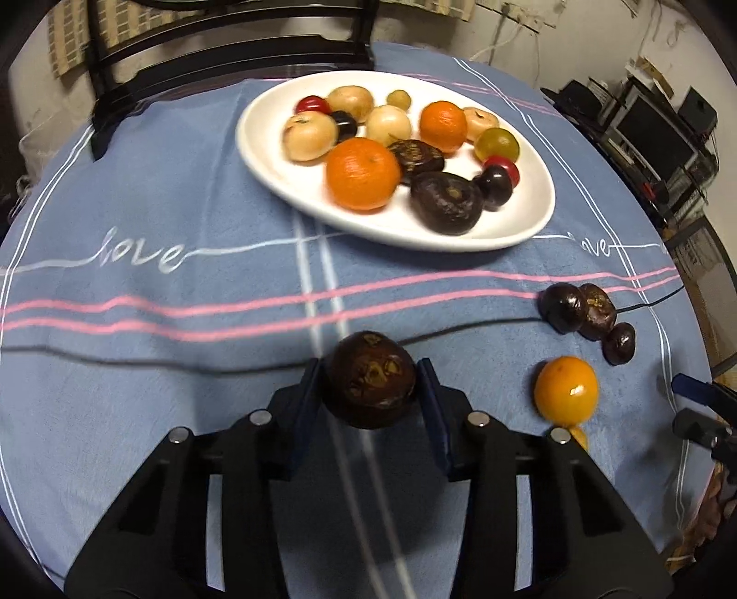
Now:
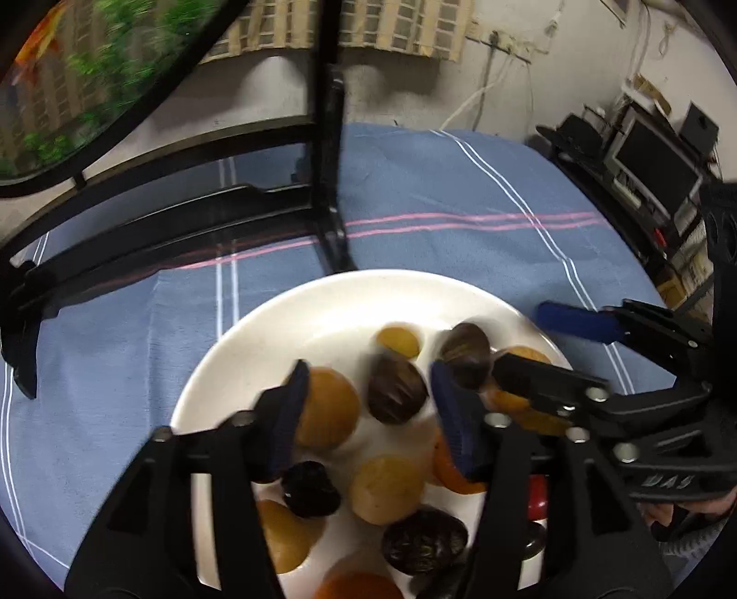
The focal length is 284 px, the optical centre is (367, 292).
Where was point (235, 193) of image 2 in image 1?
[311, 38]
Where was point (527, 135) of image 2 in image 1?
hidden
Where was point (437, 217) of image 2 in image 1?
[430, 78]
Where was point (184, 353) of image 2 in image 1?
hidden
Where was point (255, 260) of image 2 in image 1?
hidden
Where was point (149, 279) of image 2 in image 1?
[237, 83]
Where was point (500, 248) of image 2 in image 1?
[471, 96]
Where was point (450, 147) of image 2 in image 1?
[447, 59]
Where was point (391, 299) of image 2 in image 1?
[396, 84]
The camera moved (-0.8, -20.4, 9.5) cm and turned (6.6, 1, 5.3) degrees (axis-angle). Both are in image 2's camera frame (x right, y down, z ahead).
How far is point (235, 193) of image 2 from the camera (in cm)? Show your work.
Same point in image 1: (311, 38)
Lens distortion: too large to triangulate
Depth by eye ≈ 17.2 cm
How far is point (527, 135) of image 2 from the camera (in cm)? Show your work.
Same point in image 1: hidden, so can't triangulate
Depth by eye ≈ 93.5 cm
